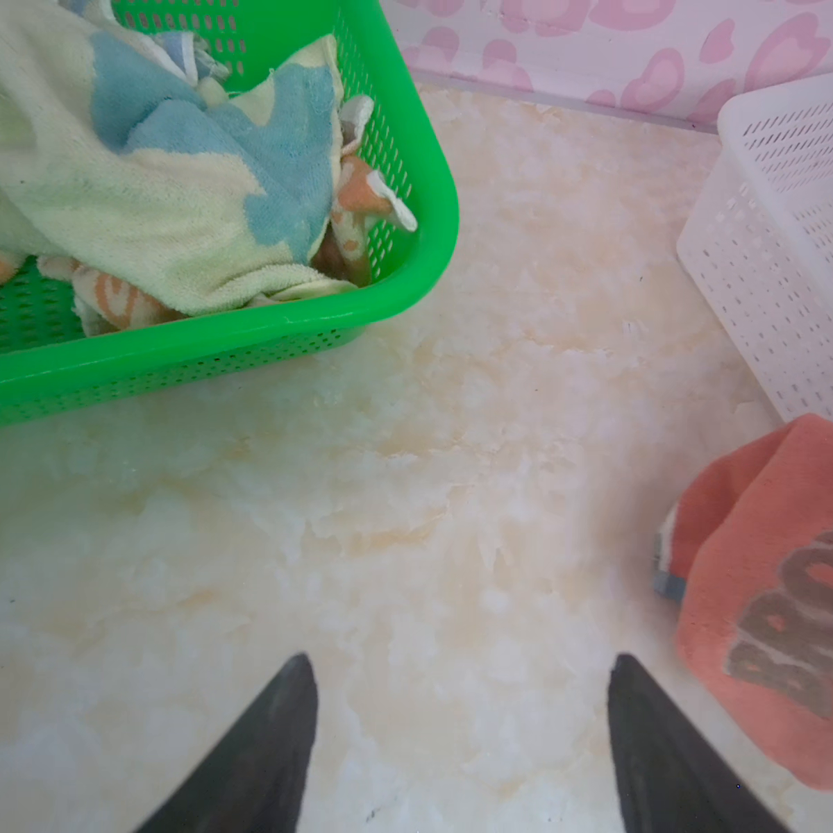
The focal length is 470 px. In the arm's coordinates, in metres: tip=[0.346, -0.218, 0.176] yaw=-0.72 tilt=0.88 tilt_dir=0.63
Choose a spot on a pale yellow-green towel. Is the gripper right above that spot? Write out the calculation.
Pale yellow-green towel: at (48, 164)
Going straight down, the gripper lands at: (371, 643)
Gap right in the image ≈ -0.135 m
Gap up in the image ≈ 0.154 m
Image right, in the arm's axes = (cos(yaw), sin(yaw)) = (cos(-0.72), sin(-0.72)) = (0.752, -0.659)
Image up, in the arm's axes = (-sin(yaw), cos(yaw)) = (0.659, 0.752)
Move = gap right × image right + gap up × image up = -0.135 × (0.752, -0.659) + 0.154 × (0.659, 0.752) = (0.000, 0.205) m
Target = tip + move = (0.346, -0.218) + (0.000, 0.205) = (0.346, -0.013) m
Length of the move = √(0.000² + 0.205²) = 0.205 m
Lined up (within 0.02 m)? 0.205 ≥ 0.02, so no
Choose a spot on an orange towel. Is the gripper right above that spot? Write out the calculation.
Orange towel: at (357, 203)
Going straight down, the gripper lands at: (371, 643)
Gap right in the image ≈ -0.027 m
Gap up in the image ≈ 0.189 m
Image right, in the arm's axes = (cos(yaw), sin(yaw)) = (cos(-0.72), sin(-0.72)) = (0.752, -0.659)
Image up, in the arm's axes = (-sin(yaw), cos(yaw)) = (0.659, 0.752)
Move = gap right × image right + gap up × image up = -0.027 × (0.752, -0.659) + 0.189 × (0.659, 0.752) = (0.104, 0.160) m
Target = tip + move = (0.346, -0.218) + (0.104, 0.160) = (0.450, -0.058) m
Length of the move = √(0.104² + 0.160²) = 0.191 m
Lined up (within 0.02 m)? 0.191 ≥ 0.02, so no
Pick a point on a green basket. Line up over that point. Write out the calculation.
Green basket: at (134, 366)
Going straight down, the gripper lands at: (371, 643)
Gap right in the image ≈ -0.102 m
Gap up in the image ≈ 0.094 m
Image right, in the arm's axes = (cos(yaw), sin(yaw)) = (cos(-0.72), sin(-0.72)) = (0.752, -0.659)
Image up, in the arm's axes = (-sin(yaw), cos(yaw)) = (0.659, 0.752)
Move = gap right × image right + gap up × image up = -0.102 × (0.752, -0.659) + 0.094 × (0.659, 0.752) = (-0.015, 0.138) m
Target = tip + move = (0.346, -0.218) + (-0.015, 0.138) = (0.331, -0.080) m
Length of the move = √((-0.015)² + 0.138²) = 0.139 m
Lined up before moving (within 0.02 m)? 0.139 ≥ 0.02, so no
